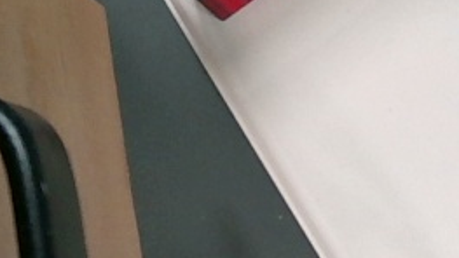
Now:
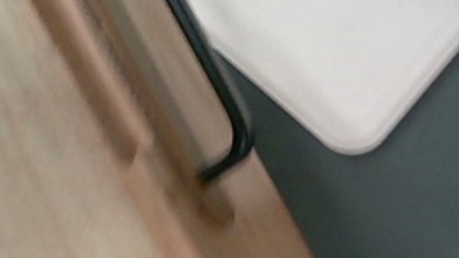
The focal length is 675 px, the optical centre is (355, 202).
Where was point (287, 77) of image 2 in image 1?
out of view
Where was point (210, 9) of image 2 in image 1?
[341, 215]
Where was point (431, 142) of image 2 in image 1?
out of view
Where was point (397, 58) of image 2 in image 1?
out of view
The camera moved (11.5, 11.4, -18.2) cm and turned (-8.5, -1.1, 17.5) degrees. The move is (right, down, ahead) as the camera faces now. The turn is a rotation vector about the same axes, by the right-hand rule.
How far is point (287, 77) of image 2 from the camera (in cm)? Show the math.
In image 1: out of view, so can't triangulate
Depth ≈ 56.0 cm
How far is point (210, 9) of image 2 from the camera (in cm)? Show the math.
In image 1: (341, 215)
Lens distortion: small
With the camera's turn undone = (341, 215) rotated by (8.5, 1.1, -17.5) degrees = (343, 118)
Shift in x = 343 − 210 = 133 px
Pixels from centre = 343 − 355 = -12 px
Depth = (focal length × move right − pixels from centre × move ahead) ÷ shift = (675 × 11.5 − (-12) × (-18.2)) ÷ 133 = (7762.5 − 218.4) ÷ 133 = 7544.1 ÷ 133 = 56.7 cm
